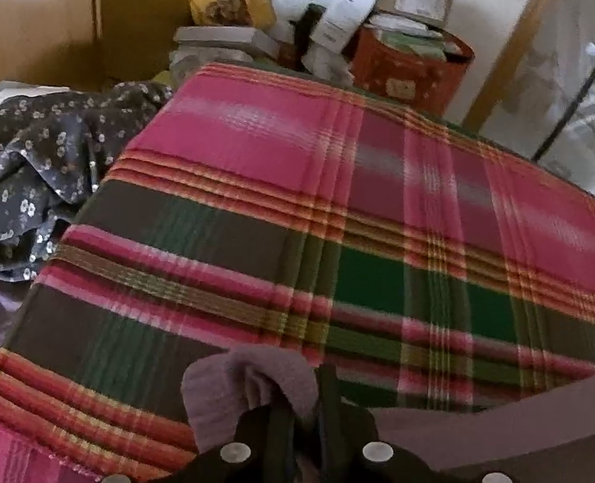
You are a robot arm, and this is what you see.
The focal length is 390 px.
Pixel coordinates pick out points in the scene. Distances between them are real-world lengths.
How much is the distance from pixel 388,265 to pixel 323,316? Tell me briefly.
The distance is about 51 mm.

Please report the distance between the lens and pixel 388,265. Tell me briefly.
206 mm or so.

Estimate the camera's range to pixel 257,13. Tell me briefly.
1013 mm from the camera.

Pick the nearer of pixel 483,195 and pixel 52,272. Tell me briefly.
Pixel 52,272 is nearer.

How much distance separates the camera from pixel 323,316? Tell me briefly.
179 mm, roughly.

In this image, which is closer: pixel 360,133 or pixel 221,238? Tell me briefly.
Pixel 221,238, by the look of it.

